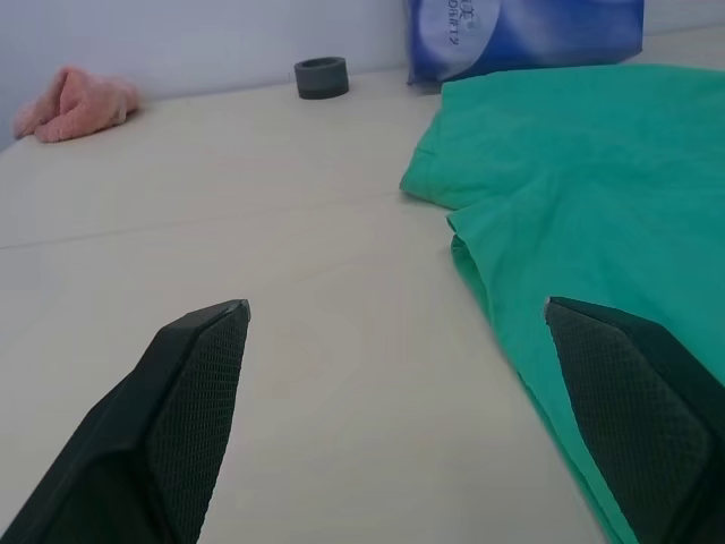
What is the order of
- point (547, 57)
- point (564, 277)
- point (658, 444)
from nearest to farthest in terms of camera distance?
1. point (658, 444)
2. point (564, 277)
3. point (547, 57)

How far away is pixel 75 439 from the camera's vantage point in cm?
6.0

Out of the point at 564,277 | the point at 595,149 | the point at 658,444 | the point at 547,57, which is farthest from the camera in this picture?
the point at 547,57

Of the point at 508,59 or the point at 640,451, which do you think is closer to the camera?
the point at 640,451

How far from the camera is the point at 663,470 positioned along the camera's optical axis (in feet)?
0.21

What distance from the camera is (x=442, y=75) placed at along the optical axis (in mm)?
479

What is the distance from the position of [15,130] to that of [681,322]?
67.6 cm

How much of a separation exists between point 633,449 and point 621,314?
0.078 ft

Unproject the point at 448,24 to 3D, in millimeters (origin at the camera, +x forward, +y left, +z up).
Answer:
(456, -89, 258)

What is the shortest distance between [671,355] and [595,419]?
2.0 centimetres

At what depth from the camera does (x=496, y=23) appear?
17.68 inches

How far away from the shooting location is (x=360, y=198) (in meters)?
0.32

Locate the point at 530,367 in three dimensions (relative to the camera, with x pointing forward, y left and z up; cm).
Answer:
(17.6, -6.7, -3.7)

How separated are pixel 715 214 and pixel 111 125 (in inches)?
23.06

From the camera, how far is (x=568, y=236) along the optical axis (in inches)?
9.19

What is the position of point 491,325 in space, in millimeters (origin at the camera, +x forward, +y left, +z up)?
(205, -59, -24)

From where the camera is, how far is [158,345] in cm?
7.4

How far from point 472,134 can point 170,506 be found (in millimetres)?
328

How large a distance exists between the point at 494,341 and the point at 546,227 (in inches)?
3.08

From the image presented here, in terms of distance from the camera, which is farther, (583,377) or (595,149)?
(595,149)

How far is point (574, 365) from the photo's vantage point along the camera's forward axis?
89 mm

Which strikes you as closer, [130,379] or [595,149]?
[130,379]

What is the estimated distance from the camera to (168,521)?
0.06m
